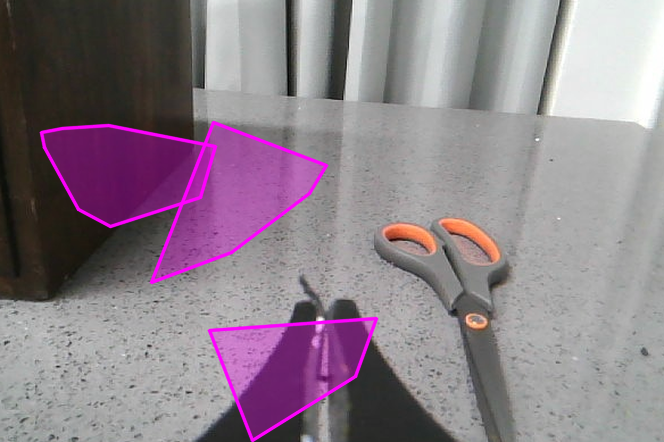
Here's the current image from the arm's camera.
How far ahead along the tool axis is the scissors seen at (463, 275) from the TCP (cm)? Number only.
17.8
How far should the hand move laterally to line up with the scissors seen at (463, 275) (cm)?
7.8 to the right
